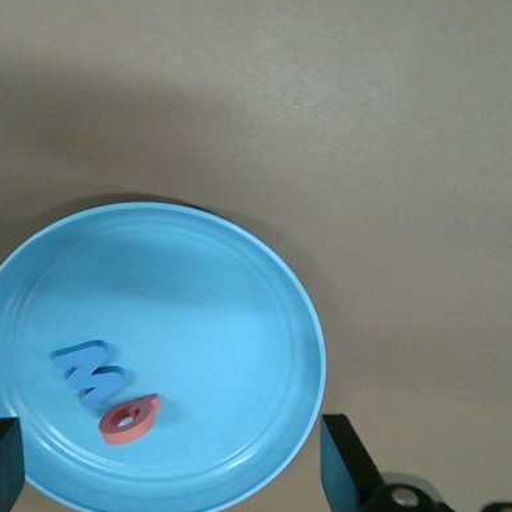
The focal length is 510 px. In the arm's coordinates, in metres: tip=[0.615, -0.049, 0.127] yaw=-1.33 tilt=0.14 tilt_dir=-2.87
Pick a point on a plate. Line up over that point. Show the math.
Plate: pixel (216, 301)
Going straight down, the gripper lands at: (182, 287)
Offset right in the picture ≈ 0.019 m
Offset up in the picture ≈ -0.010 m
Picture right, in the arm's axes = (cos(yaw), sin(yaw)) = (cos(-1.33), sin(-1.33)) = (0.238, -0.971)
Picture up, in the arm's axes = (-sin(yaw), cos(yaw)) = (0.971, 0.238)
Move = offset right · picture right + offset up · picture up = 0.019 · (0.238, -0.971) + (-0.010) · (0.971, 0.238) = (-0.005, -0.021) m
New position = tip + move = (0.615, -0.049) + (-0.005, -0.021) = (0.610, -0.070) m
Length of the move = √((-0.005)² + (-0.021)²) = 0.022 m
Lined up to begin with (within 0.02 m)? 0.022 ≥ 0.02, so no
